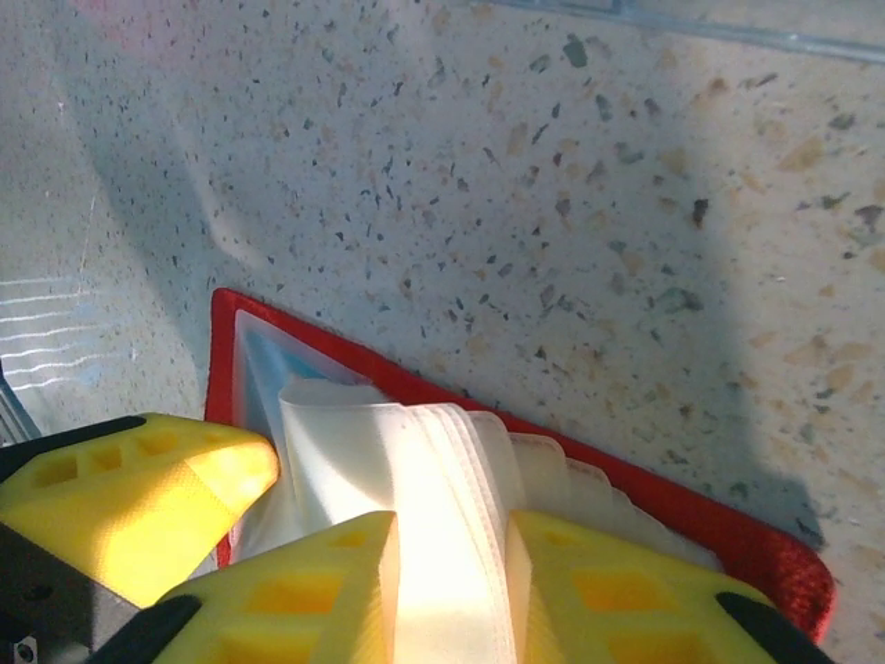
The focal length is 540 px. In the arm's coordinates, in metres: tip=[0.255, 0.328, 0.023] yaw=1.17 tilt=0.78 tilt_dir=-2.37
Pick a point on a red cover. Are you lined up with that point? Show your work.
Red cover: at (757, 554)
Spot straight below the gripper: (469, 528)
Gap right in the picture ≈ 0.044 m
Gap up in the picture ≈ 0.009 m (measured in the arm's xy plane; from this camera angle, the point appears below the landing spot)
Picture right, in the arm's axes = (cos(yaw), sin(yaw)) = (cos(1.17), sin(1.17)) = (0.390, 0.921)
Picture up, in the arm's axes = (-sin(yaw), cos(yaw)) = (-0.921, 0.390)
Move = gap right × picture right + gap up × picture up = 0.044 × (0.390, 0.921) + 0.009 × (-0.921, 0.390) = (0.009, 0.044) m
Target = tip + move = (0.255, 0.328) + (0.009, 0.044) = (0.264, 0.372) m
Distance to move = √(0.009² + 0.044²) = 0.045 m
Lined up (within 0.02 m)? 0.045 ≥ 0.02, so no
